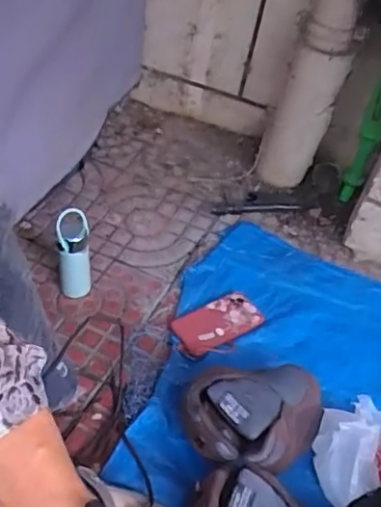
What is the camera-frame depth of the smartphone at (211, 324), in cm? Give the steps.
Opposite edges: (178, 344), (255, 306)
Actual span across the line of sight: about 15.3 cm
Span in the image = sqrt((255 - 178)^2 + (344 - 306)^2) = 86 px
Focal length: about 550 px
Depth = focal length * actual span / span in the image = 550 * 15.3 / 86 = 97.8 cm
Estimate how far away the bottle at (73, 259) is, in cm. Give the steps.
Opposite edges: (71, 207), (75, 299)
Actual span across the line of sight: about 16.4 cm
Span in the image = sqrt((75 - 71)^2 + (299 - 207)^2) = 92 px
Depth = focal length * actual span / span in the image = 550 * 16.4 / 92 = 98.0 cm
